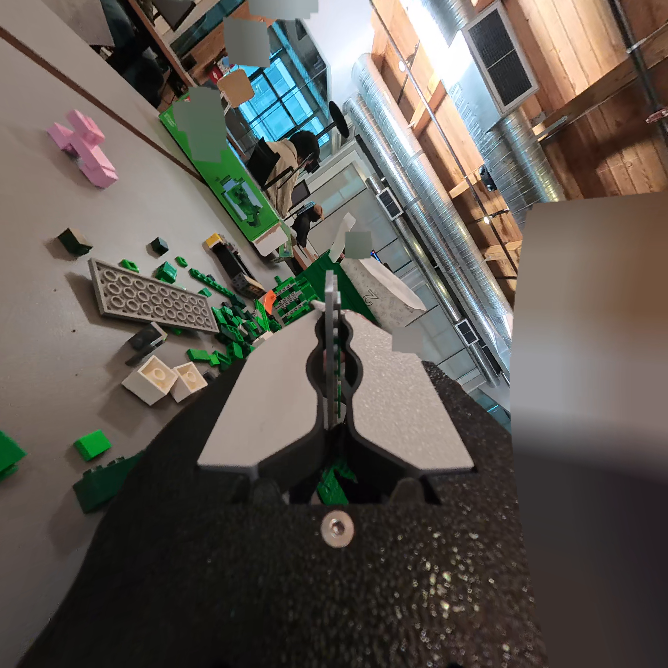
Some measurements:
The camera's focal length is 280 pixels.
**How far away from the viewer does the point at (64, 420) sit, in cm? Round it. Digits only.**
10

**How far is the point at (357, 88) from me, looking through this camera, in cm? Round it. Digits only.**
481

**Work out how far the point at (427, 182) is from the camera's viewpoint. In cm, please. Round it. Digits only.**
454

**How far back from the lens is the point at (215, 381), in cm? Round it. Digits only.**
9

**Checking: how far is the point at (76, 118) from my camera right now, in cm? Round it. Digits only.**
19

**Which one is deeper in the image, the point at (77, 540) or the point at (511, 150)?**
point at (511, 150)

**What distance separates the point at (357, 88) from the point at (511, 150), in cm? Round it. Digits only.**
375

